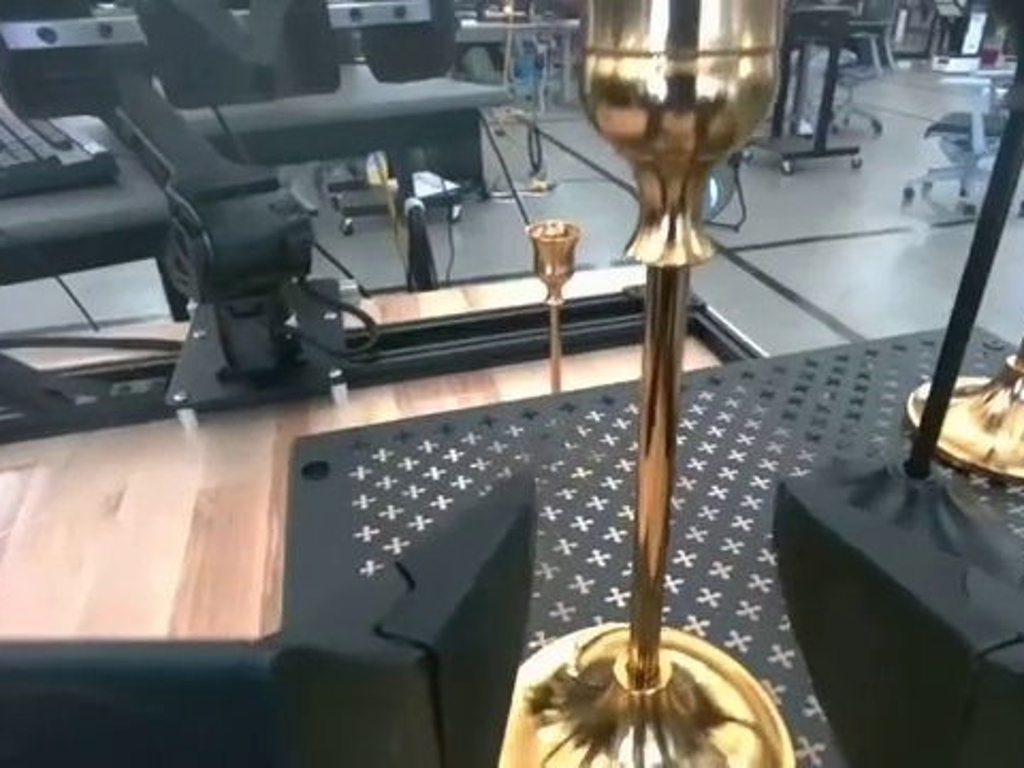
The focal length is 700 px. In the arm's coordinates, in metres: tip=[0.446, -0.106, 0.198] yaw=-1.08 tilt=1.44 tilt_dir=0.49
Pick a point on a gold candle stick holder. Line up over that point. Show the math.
Gold candle stick holder: at (656, 99)
Where the gripper would land: (658, 502)
Offset right in the picture ≈ -0.004 m
Offset up in the picture ≈ -0.008 m, after correcting for the viewing angle (in raw pixels, the point is above the landing spot)
Picture right, in the arm's axes = (cos(yaw), sin(yaw)) = (cos(-1.08), sin(-1.08)) = (0.471, -0.882)
Picture up, in the arm's axes = (-sin(yaw), cos(yaw)) = (0.882, 0.471)
Move = offset right × picture right + offset up × picture up = -0.004 × (0.471, -0.882) + (-0.008) × (0.882, 0.471) = (-0.009, 0.000) m
Target = tip + move = (0.446, -0.106) + (-0.009, 0.000) = (0.437, -0.106) m
Length of the move = √((-0.009)² + 0.000²) = 0.009 m
Lined up already (within 0.02 m)? 0.009 < 0.02, so yes
